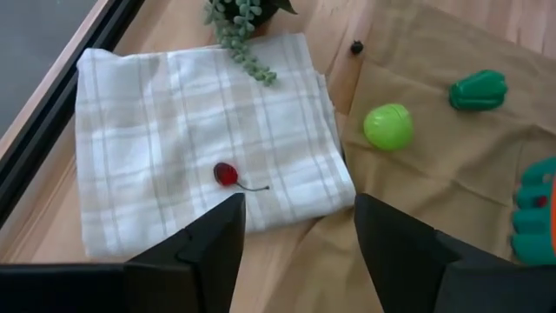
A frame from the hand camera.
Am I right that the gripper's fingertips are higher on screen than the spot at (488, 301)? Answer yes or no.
Yes

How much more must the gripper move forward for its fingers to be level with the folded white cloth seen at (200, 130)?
~16.9 centimetres

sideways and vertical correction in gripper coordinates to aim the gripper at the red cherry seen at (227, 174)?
5.9 centimetres left and 4.6 centimetres down

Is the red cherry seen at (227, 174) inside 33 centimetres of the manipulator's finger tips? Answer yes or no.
Yes

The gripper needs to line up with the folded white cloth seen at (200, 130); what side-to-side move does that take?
8.8 centimetres left

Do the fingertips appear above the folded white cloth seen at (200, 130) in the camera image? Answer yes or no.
No

